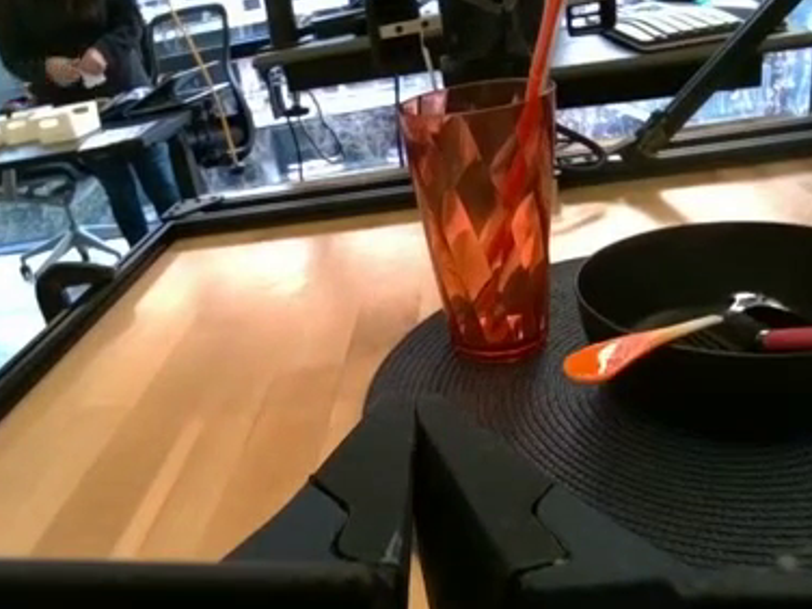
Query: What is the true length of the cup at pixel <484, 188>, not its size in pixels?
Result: 178 mm
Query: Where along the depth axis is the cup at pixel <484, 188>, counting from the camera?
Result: 402 mm
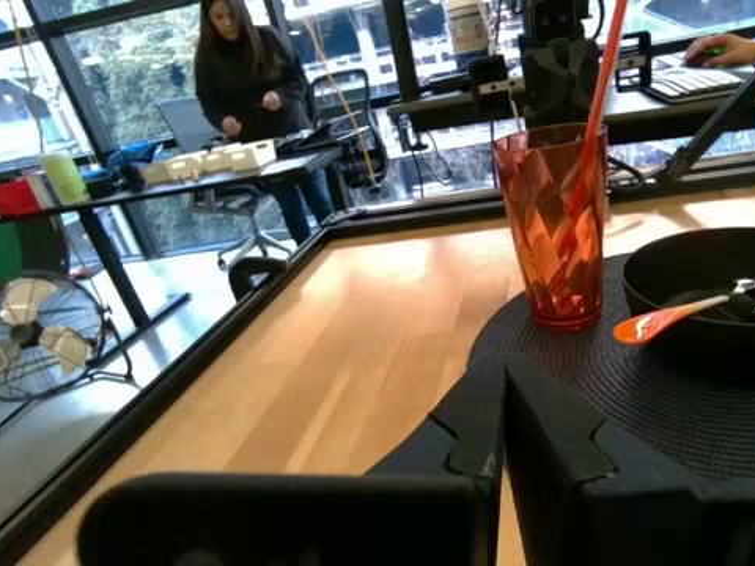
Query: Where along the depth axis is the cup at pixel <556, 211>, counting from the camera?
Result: 406 mm
